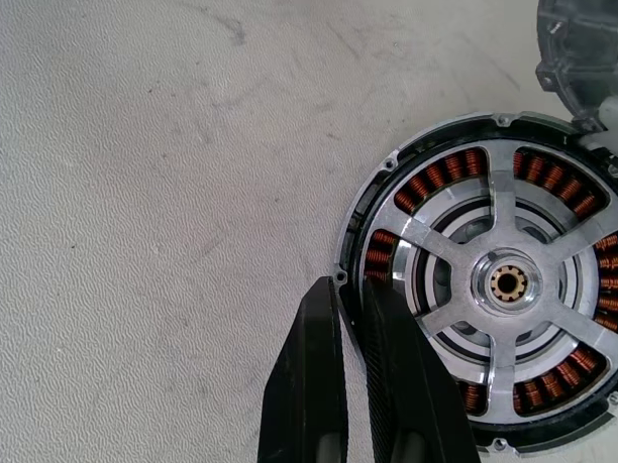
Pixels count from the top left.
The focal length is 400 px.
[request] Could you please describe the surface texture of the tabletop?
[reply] The tabletop has a fine, pebbled texture with some faint dark smudges and specks.
[request] Tell me how far into the scene pixel column 367, row 51 sits, measured from the camera. [centimeters]
[reply] From the viewpoint of this photo, pixel column 367, row 51 is 13.8 centimetres away.
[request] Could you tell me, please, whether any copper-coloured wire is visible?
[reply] Yes, it is.
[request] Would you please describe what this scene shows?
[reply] A round, motor-like device with a spoked metal centre and copper windings lies on a pale, textured surface. Black gripper fingers reach in from the bottom, close to the device's left edge. Part of another dark grey object is visible in the top right corner.
[request] Work out how far the spoked rotor near column 504, row 285 is from the camera's viewpoint. [centimeters]
[reply] The distance from the camera to the spoked rotor near column 504, row 285 is 9.7 centimetres.
